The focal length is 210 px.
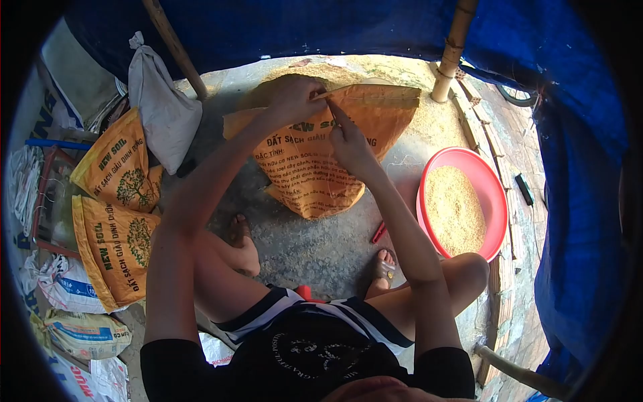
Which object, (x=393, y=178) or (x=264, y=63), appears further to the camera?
(x=264, y=63)

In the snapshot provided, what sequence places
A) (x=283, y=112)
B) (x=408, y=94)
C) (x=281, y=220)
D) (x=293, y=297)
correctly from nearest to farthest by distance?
(x=283, y=112) → (x=408, y=94) → (x=293, y=297) → (x=281, y=220)

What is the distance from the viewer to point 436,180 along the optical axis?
726 mm

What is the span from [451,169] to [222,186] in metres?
0.855

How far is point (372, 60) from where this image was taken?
3.291 ft

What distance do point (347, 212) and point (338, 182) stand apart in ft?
0.686

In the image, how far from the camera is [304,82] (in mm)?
284

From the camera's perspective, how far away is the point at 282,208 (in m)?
0.728

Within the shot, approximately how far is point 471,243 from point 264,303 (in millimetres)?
779

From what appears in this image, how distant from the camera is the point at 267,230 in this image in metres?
0.707

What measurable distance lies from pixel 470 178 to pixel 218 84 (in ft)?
4.611

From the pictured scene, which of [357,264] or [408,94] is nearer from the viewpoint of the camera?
[408,94]

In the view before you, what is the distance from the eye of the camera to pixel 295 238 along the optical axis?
0.705m

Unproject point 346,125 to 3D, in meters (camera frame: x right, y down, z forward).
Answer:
(0.042, -0.116, 0.307)

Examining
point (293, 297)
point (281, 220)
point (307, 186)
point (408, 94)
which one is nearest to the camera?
point (408, 94)

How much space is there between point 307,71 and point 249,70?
35.1 cm

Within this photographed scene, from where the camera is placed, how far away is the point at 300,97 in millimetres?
283

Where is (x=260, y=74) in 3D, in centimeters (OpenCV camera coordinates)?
(-32.6, -69.9, 95.7)

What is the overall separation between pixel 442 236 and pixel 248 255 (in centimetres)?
69.1

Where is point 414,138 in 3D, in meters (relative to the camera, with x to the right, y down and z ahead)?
(0.430, -0.279, 0.830)

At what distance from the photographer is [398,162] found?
795 millimetres

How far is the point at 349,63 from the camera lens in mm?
977

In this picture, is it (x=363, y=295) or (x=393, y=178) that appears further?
(x=393, y=178)
